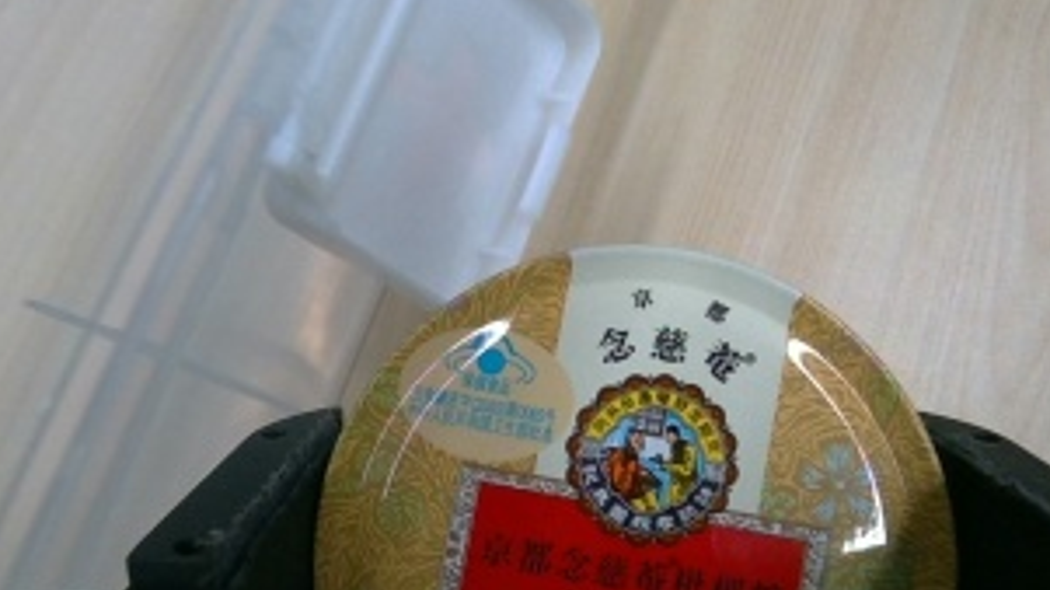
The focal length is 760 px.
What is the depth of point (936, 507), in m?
0.077
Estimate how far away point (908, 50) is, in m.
0.215
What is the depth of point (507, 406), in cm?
7.9
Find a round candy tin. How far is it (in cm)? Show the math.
Pixel: (636, 567)
Edges: (319, 537), (950, 537)
Size in the image = 950 - 319 = 631 px
Actual size ≈ 6.6 cm
Depth = focal length · actual size / size in the image = 760 · 6.6 / 631 = 7.9 cm
